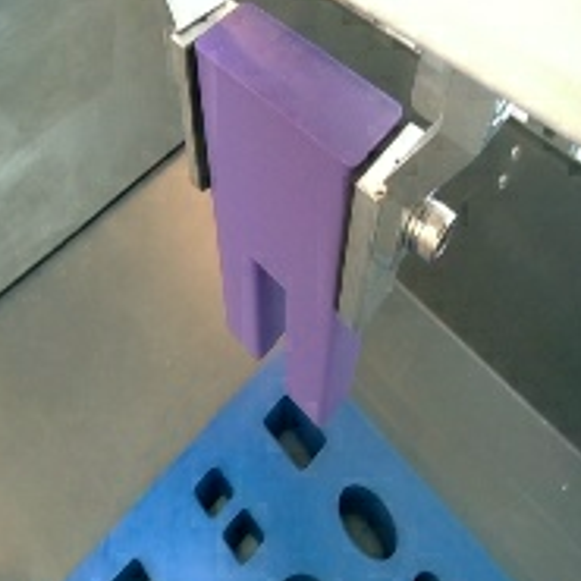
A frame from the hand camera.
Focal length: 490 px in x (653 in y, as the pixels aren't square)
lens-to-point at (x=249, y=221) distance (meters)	0.145
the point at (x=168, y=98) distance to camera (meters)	0.605
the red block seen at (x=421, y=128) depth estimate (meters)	Not in view
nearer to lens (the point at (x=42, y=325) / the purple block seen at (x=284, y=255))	purple block seen at (x=284, y=255)
